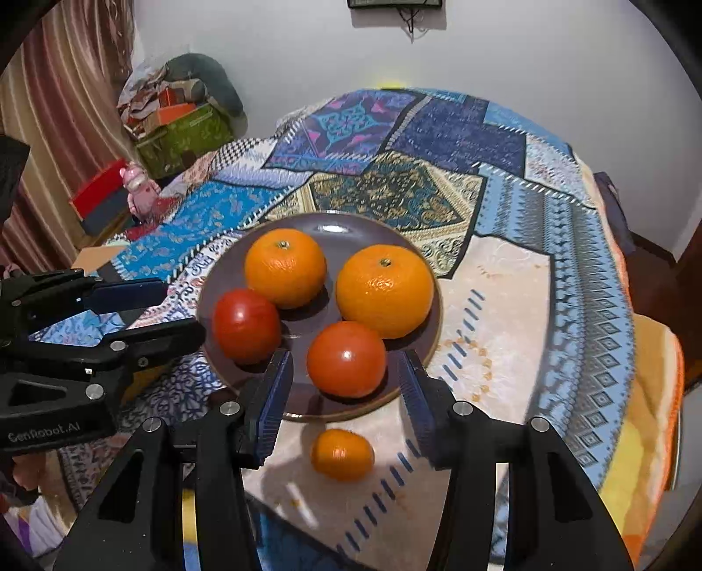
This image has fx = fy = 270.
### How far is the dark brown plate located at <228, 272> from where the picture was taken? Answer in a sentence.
Judging by eye, the dark brown plate located at <228, 272> is 22.4 cm from the camera.

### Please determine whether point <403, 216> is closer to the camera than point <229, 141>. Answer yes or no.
Yes.

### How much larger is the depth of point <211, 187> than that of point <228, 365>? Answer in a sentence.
The depth gap between point <228, 365> and the farther point <211, 187> is 26.8 cm.

